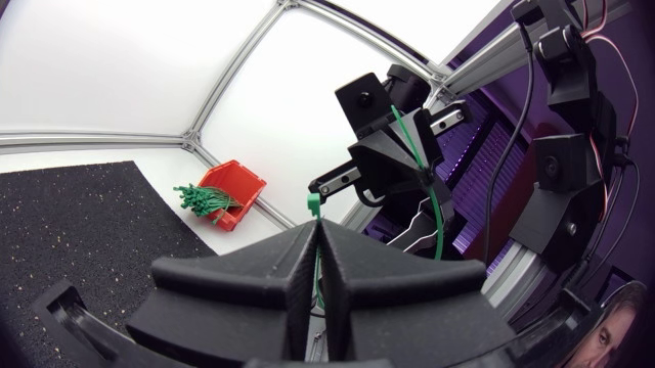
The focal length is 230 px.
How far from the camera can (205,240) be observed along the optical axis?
0.501m

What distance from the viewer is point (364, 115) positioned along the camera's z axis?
0.206 metres

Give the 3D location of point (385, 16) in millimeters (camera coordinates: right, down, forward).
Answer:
(217, -483, 613)

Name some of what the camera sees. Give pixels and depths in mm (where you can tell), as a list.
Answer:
- red box (238, 186): 748 mm
- mat (82, 225)
- strap (440, 231)

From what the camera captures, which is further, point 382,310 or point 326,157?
point 326,157

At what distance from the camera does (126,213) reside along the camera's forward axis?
36.3 centimetres

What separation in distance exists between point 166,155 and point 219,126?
0.258 metres

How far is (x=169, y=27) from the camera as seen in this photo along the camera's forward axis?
471mm

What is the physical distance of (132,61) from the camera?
0.435 metres

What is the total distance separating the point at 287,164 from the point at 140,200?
52.5 cm

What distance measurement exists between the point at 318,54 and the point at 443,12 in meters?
0.484

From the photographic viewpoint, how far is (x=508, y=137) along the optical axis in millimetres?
2106

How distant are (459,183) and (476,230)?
0.649 metres

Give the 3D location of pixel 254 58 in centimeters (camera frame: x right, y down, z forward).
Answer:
(-25.4, -43.2, 83.3)

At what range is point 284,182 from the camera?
851mm

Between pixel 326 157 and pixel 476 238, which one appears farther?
pixel 476 238

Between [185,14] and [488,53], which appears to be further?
[185,14]

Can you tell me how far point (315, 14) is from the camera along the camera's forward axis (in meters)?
0.783
